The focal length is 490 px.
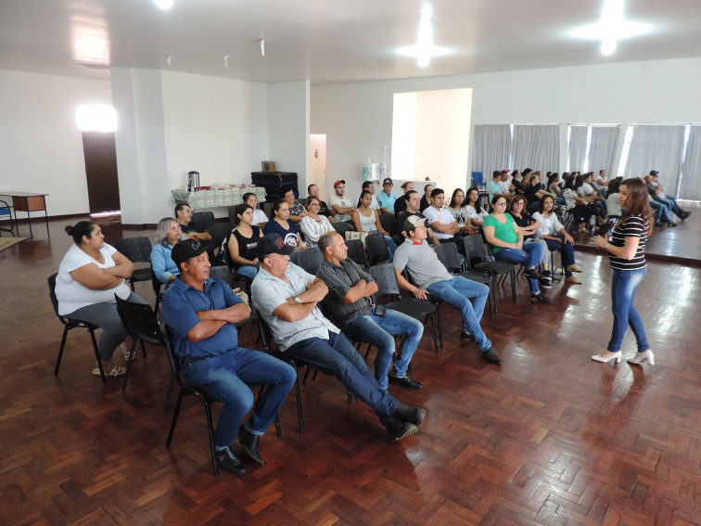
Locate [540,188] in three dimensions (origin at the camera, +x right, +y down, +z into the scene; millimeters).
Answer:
(3831, -1499, 9875)

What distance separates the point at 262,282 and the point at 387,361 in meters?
1.06

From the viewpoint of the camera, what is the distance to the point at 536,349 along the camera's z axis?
4633mm

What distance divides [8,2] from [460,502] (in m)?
7.07

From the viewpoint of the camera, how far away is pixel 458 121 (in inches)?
585

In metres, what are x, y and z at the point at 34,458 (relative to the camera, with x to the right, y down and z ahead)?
(-1.87, 1.16, 2.90)

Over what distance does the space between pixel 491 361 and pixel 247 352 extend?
2.31 m

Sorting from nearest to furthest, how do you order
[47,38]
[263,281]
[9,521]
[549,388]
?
[9,521], [263,281], [549,388], [47,38]

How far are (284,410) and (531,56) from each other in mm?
8079

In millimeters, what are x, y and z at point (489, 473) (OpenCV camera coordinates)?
(803, 1220, 2832)

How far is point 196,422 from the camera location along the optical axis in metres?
3.32

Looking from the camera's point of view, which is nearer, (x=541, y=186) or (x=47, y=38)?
(x=47, y=38)

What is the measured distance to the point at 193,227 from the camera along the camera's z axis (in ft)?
21.5

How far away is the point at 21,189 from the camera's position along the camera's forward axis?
11.7m

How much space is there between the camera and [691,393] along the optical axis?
3814 millimetres

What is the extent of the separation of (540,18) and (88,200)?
1171cm

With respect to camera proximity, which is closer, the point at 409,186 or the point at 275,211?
the point at 275,211

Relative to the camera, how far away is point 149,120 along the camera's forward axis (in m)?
10.8

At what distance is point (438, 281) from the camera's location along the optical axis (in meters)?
4.56

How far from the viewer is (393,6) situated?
5676mm

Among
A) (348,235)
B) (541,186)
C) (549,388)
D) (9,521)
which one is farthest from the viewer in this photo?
(541,186)

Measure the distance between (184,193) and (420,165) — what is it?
7682mm

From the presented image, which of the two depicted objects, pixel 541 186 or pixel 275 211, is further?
pixel 541 186
